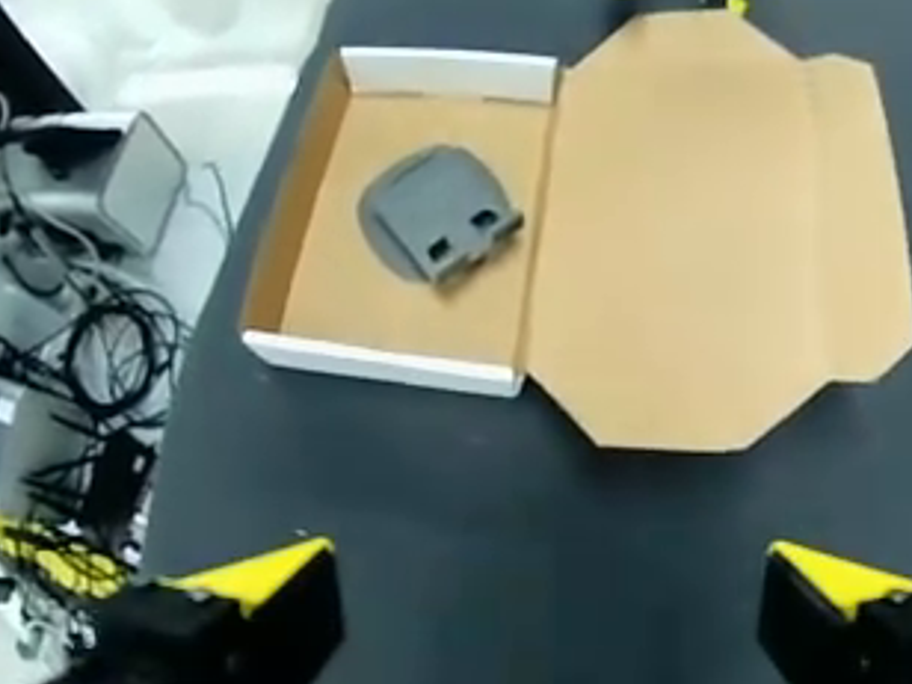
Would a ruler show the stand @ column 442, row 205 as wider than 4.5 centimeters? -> yes
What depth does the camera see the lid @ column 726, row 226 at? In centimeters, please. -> The lid @ column 726, row 226 sits about 29 centimeters away.
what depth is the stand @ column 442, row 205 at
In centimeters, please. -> 34 centimeters.
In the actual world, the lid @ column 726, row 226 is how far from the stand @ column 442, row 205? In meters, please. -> The distance is about 0.16 meters.
